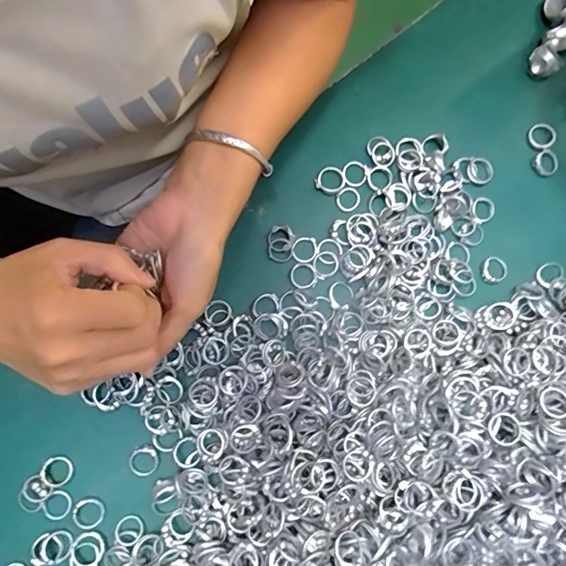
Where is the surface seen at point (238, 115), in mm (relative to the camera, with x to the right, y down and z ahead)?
(-31, -118, 320)

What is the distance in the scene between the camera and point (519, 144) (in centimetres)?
38.2

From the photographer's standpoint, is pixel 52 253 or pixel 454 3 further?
pixel 454 3

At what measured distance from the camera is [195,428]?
0.333 m

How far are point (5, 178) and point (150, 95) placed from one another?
109 millimetres

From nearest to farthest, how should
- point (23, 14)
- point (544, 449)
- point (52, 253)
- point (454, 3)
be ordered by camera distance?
point (23, 14) < point (52, 253) < point (544, 449) < point (454, 3)

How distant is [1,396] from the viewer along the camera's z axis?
330mm

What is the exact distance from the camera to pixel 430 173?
0.365 meters

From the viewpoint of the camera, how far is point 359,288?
358mm

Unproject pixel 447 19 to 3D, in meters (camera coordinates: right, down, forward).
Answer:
(0.144, -0.230, 0.397)

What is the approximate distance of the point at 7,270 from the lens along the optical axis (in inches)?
9.45

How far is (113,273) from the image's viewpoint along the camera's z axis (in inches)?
9.87

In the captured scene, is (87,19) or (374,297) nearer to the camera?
(87,19)

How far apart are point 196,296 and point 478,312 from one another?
0.743 feet

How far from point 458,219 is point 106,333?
28.3 cm

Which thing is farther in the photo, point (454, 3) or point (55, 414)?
point (454, 3)

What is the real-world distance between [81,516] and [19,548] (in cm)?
4.6

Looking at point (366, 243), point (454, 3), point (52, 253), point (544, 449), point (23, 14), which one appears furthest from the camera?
point (454, 3)

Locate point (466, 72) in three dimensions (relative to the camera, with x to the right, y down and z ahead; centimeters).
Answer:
(16.0, -18.4, 39.5)

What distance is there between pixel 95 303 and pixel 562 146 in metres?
0.389

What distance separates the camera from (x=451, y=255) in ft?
1.212

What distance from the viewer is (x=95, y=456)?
33.1cm

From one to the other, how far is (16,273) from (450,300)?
302mm
